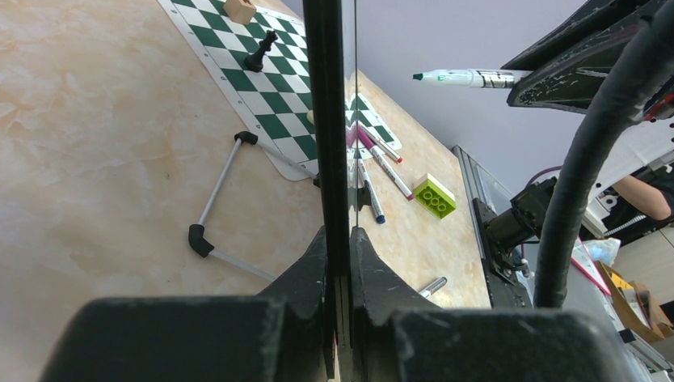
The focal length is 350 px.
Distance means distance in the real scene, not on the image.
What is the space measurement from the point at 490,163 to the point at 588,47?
770 millimetres

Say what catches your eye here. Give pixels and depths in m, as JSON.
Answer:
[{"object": "marker", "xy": [466, 76], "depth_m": 0.192}]

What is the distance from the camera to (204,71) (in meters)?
0.388

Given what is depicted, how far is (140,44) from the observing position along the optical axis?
0.345 m

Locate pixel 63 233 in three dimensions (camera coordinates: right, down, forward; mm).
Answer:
(-160, 25, 204)

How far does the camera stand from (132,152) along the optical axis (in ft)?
0.875

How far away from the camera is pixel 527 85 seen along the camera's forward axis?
0.642 feet

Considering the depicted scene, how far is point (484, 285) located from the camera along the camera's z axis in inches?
20.68

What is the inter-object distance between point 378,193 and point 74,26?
0.369 meters

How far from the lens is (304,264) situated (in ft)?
0.329

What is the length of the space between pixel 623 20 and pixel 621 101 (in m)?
0.155

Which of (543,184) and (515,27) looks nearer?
(543,184)

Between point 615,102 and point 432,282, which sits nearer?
point 615,102

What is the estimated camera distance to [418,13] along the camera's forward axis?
71.8 cm

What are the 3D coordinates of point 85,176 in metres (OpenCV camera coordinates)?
(-0.168, -0.010, 0.233)

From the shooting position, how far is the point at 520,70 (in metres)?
0.202

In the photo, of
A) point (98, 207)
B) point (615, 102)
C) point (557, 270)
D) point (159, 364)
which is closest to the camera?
point (159, 364)

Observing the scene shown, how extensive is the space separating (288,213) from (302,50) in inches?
15.06
